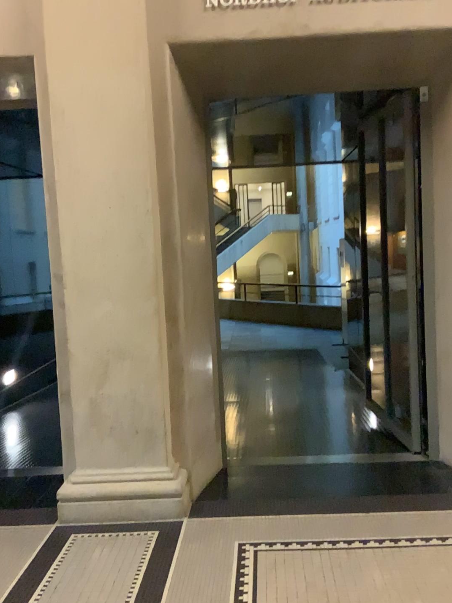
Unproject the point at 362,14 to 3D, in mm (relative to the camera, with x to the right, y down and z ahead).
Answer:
(773, -1621, 3757)

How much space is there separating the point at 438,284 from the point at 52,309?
98.1 inches

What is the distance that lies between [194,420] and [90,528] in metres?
0.92

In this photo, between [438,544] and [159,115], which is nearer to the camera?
[438,544]

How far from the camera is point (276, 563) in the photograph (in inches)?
125

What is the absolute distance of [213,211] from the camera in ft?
14.8

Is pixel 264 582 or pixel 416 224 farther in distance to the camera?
pixel 416 224

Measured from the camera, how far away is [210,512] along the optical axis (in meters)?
3.82

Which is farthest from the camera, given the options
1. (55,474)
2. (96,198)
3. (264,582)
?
(55,474)

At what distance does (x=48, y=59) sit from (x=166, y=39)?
67 cm

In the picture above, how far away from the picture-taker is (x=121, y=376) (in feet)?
12.7

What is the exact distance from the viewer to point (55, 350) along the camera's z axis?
4.09m

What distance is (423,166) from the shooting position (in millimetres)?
4424

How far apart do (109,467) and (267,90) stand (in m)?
2.61

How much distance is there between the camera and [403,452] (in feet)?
15.6

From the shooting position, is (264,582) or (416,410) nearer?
(264,582)

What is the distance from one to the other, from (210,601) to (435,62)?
326cm

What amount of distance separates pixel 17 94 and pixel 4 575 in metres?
2.83

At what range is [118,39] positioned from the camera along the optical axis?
3.70m

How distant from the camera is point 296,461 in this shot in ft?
15.5

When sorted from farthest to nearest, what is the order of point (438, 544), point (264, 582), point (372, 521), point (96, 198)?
point (96, 198) > point (372, 521) > point (438, 544) > point (264, 582)

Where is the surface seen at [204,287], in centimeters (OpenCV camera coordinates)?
(-14, -9, 444)

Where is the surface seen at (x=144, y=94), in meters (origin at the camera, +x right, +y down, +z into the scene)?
(-0.46, -1.16, 3.74)
